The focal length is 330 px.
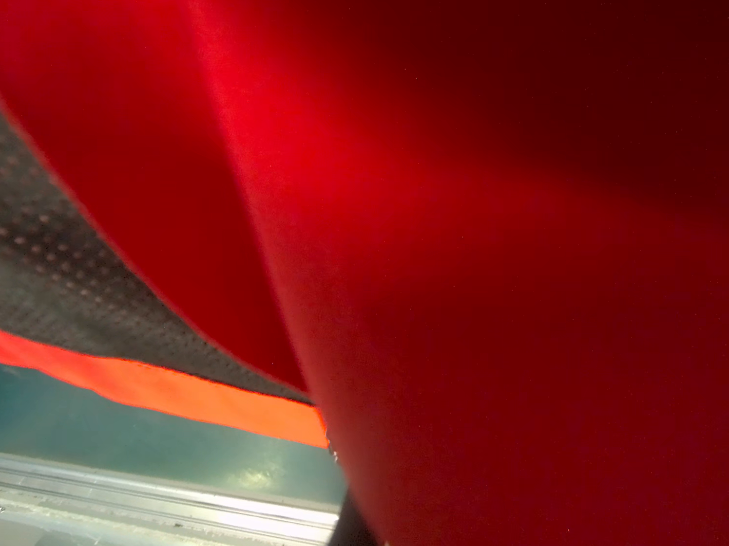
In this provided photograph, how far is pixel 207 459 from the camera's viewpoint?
0.149 metres

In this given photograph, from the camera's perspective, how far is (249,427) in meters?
0.114

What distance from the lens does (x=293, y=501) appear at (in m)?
0.159

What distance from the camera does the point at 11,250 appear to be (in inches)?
2.36

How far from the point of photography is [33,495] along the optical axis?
24.7cm

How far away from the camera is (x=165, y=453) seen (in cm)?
15.4

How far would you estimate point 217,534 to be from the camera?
8.66 inches

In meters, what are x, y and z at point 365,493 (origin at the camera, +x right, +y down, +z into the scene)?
(0.000, 0.038, 0.063)

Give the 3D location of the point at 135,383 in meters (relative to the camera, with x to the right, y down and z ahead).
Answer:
(-0.072, 0.032, 0.111)

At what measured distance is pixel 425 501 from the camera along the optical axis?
2.25 inches

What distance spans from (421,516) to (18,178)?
8.3cm

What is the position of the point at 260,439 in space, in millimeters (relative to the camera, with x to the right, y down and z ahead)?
(-38, 58, 129)

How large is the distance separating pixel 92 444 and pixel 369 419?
0.574 feet

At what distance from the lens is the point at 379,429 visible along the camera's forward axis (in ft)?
0.191

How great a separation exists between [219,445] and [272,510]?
2.31 inches
